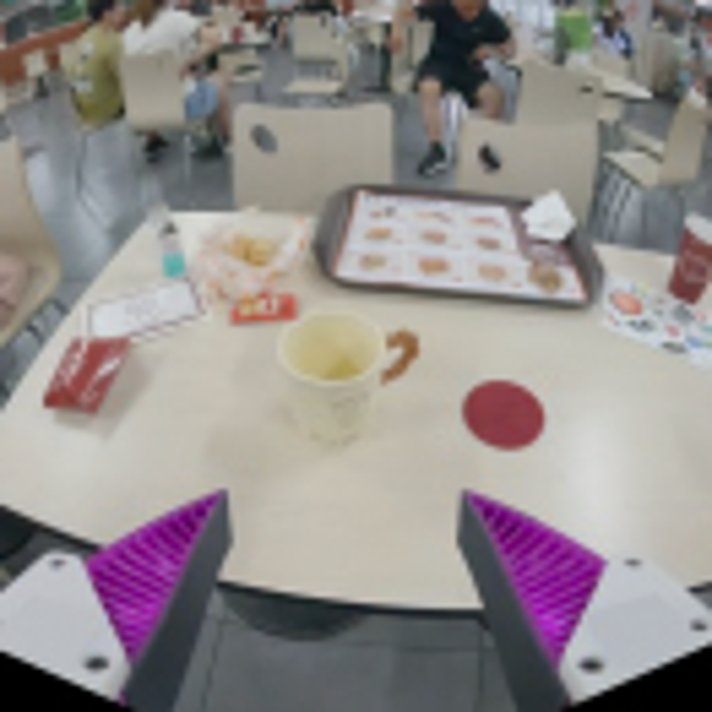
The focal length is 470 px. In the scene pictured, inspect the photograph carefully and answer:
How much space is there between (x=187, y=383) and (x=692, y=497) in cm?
58.0

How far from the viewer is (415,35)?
2.241 meters

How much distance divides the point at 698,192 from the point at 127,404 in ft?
13.276

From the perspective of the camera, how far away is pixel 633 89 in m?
1.806

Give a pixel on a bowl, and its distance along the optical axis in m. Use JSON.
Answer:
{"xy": [252, 252], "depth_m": 0.626}

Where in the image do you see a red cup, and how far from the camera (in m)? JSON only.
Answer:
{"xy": [703, 258], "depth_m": 0.564}

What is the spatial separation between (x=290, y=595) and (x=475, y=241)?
570mm

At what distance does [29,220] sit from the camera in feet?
3.377

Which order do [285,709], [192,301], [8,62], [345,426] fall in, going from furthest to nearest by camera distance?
[8,62], [285,709], [192,301], [345,426]

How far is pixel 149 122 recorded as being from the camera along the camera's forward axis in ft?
6.485

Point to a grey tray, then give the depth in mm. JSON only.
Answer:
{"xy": [453, 247], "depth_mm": 700}

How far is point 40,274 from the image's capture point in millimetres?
1151

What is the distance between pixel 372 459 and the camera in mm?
451

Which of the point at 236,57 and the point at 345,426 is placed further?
the point at 236,57

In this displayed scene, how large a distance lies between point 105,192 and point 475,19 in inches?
90.30

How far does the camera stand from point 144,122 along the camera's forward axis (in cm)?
198.1

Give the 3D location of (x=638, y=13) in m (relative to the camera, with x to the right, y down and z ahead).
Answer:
(4.005, -4.667, 4.330)

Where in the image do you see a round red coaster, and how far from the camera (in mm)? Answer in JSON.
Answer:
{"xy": [502, 415], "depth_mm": 487}

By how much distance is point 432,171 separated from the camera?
98.41 inches

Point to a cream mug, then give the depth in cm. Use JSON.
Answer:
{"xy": [334, 361], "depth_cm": 47.1}

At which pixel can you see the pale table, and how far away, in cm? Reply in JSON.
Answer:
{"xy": [339, 508], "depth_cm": 41.4}

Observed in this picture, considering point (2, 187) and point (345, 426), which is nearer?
point (345, 426)

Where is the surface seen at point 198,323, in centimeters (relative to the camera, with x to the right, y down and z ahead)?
(-20.1, -4.0, 58.4)
